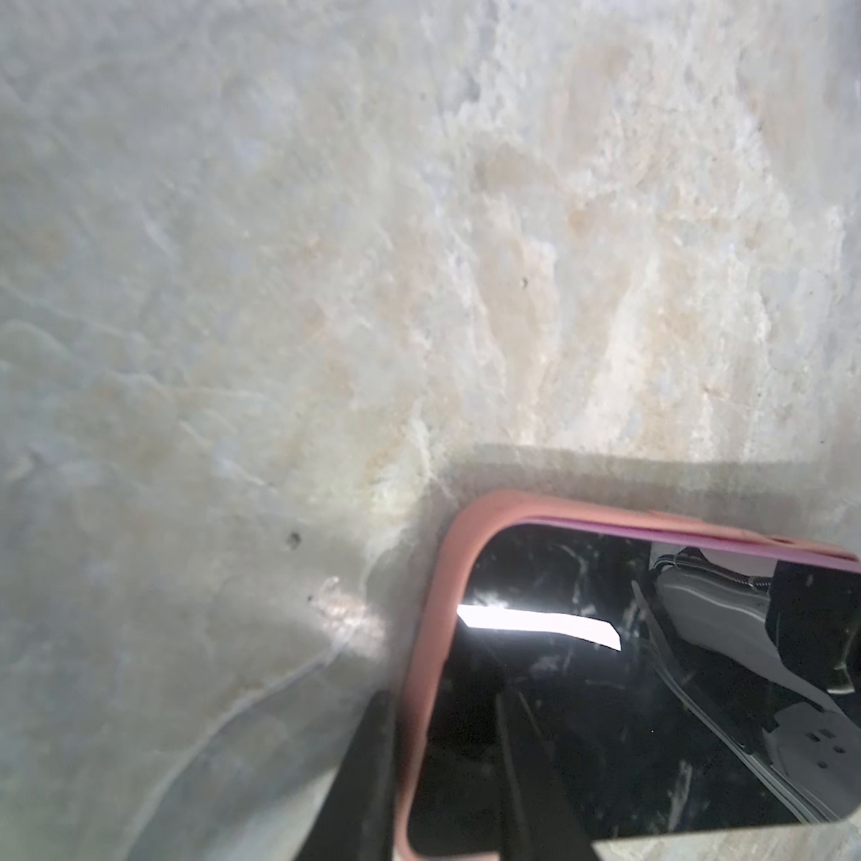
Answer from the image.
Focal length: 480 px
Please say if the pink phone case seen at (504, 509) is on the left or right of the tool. Aligning the TCP with the pink phone case requires a shift to the right.
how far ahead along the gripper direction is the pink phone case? The remaining forward travel before the fingers are even with the pink phone case is 0.015 m.
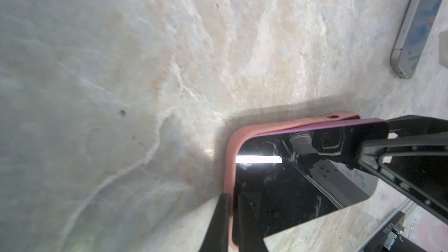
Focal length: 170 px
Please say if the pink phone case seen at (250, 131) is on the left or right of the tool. Aligning the TCP with the pink phone case seen at (250, 131) requires a shift to the right.
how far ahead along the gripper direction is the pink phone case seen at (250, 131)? The remaining forward travel before the fingers are even with the pink phone case seen at (250, 131) is 0.017 m.
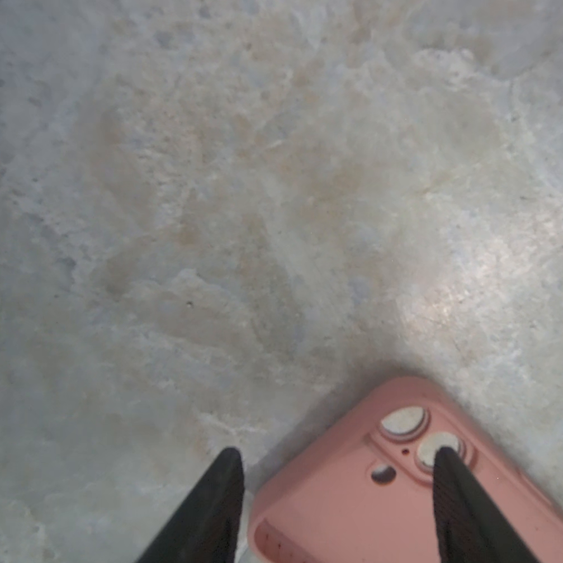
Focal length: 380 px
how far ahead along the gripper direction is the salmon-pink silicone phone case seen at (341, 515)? The remaining forward travel before the fingers are even with the salmon-pink silicone phone case is 0.011 m.
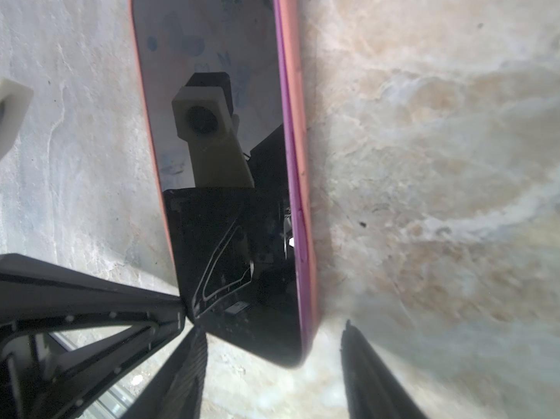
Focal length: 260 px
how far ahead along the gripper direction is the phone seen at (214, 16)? The remaining forward travel before the fingers are even with the phone is 0.048 m.
